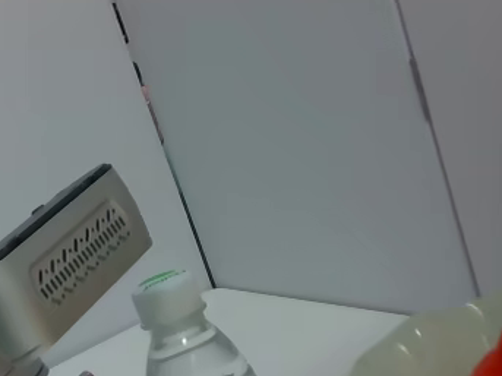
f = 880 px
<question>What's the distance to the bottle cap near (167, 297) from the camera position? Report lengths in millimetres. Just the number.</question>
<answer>413</answer>
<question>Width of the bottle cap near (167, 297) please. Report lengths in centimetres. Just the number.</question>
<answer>3.1</answer>
